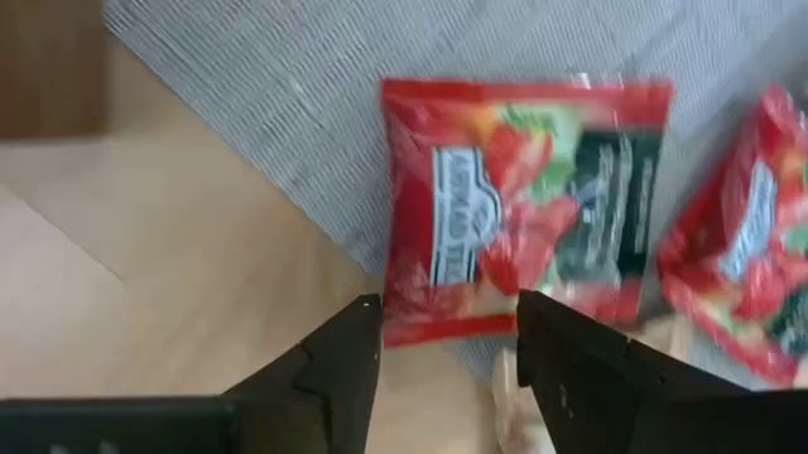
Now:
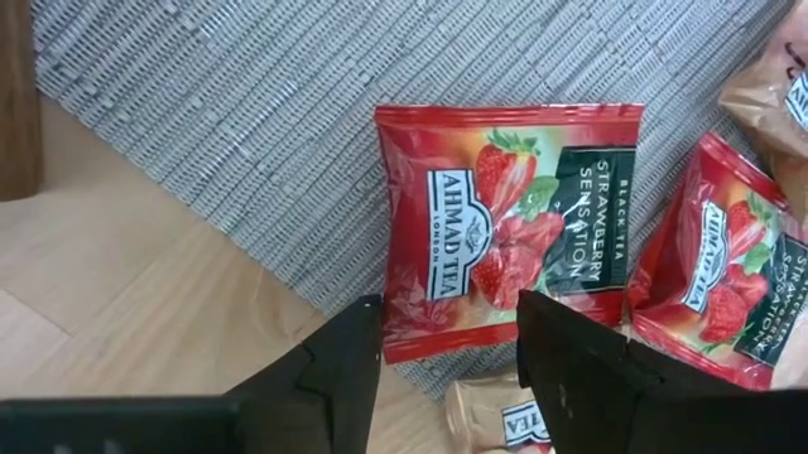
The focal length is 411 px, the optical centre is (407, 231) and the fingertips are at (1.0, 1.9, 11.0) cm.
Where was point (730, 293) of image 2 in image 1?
[769, 270]
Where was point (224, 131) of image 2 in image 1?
[288, 82]
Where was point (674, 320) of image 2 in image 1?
[709, 288]
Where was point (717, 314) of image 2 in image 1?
[754, 290]
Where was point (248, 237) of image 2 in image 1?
[305, 195]
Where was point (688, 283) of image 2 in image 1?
[728, 250]
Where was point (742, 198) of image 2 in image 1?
[798, 166]
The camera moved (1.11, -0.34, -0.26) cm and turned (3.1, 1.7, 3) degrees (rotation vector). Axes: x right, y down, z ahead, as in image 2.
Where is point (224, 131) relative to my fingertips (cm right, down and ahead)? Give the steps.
Match in image 1: (288, 82)
Lens distortion: small
With the camera's turn undone = (288, 82) rotated by (-3.1, -1.7, -3) degrees = (270, 112)
Disparity in x = 270 - 224 = 46 px
Pixels from centre = 270 - 407 = -137 px
Depth = (focal length × move right - pixels from centre × move ahead) / disparity = (411 × 1.11 - (-137) × (-0.26)) / 46 = (456.21 - 35.62) / 46 = 420.59 / 46 = 9.1 cm
Right of the camera = (x - centre x) × depth / focal length = (224 - 407) × 9.1 / 411 = -4.1 cm
Down from the camera = (y - centre y) × depth / focal length = (131 - 231) × 9.1 / 411 = -2.2 cm
From the fingertips = (right, down, depth) - fingertips = (-4.1, -2.2, 9.1) - (1.0, 1.9, 11.0) = (-5.1, -4.1, -1.9) cm
If I closed now, would that point be between the fingertips? no
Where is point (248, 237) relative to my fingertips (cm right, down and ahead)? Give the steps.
Match in image 1: (305, 195)
Lens distortion: small
With the camera's turn undone = (305, 195) rotated by (-3.1, -1.7, -3) degrees = (291, 223)
Disparity in x = 291 - 248 = 43 px
Pixels from centre = 291 - 407 = -116 px
Depth = (focal length × move right - pixels from centre × move ahead) / disparity = (411 × 1.11 - (-116) × (-0.26)) / 43 = (456.21 - 30.16) / 43 = 426.05 / 43 = 9.9 cm
Right of the camera = (x - centre x) × depth / focal length = (248 - 407) × 9.9 / 411 = -3.8 cm
Down from the camera = (y - centre y) × depth / focal length = (237 - 231) × 9.9 / 411 = 0.1 cm
From the fingertips = (right, down, depth) - fingertips = (-3.8, 0.1, 9.9) - (1.0, 1.9, 11.0) = (-4.8, -1.8, -1.1) cm
If I closed now, would that point be between the fingertips? no
